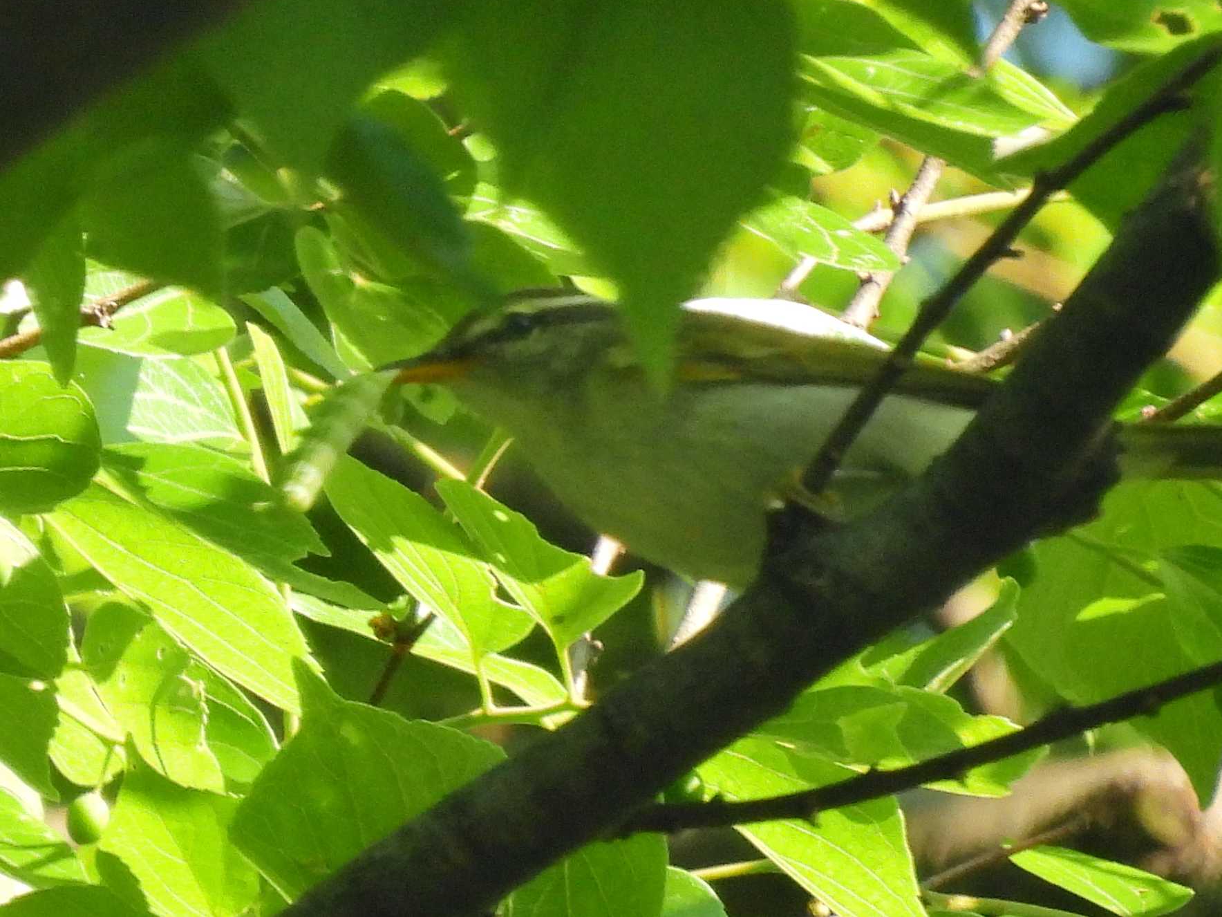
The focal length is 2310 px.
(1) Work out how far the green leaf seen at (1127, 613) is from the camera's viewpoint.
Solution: Around 29.6 centimeters.
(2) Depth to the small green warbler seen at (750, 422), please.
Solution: Around 31.2 centimeters.
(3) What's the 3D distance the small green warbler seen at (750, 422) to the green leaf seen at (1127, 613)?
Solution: Around 5.6 centimeters.
